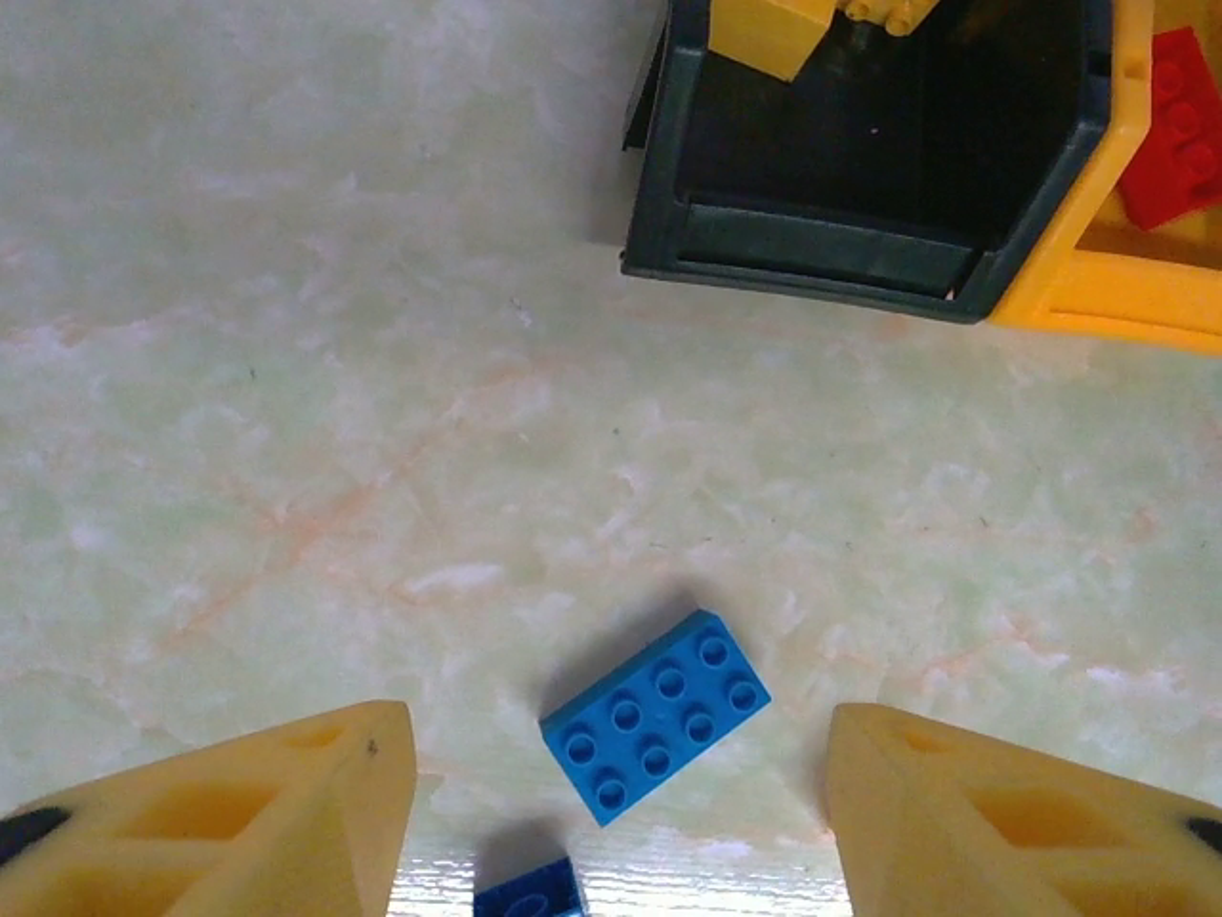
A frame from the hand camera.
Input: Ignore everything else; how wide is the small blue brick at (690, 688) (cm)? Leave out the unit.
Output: 3.4
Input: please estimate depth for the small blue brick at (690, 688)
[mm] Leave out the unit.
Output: 226
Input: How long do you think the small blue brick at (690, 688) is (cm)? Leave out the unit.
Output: 6.4
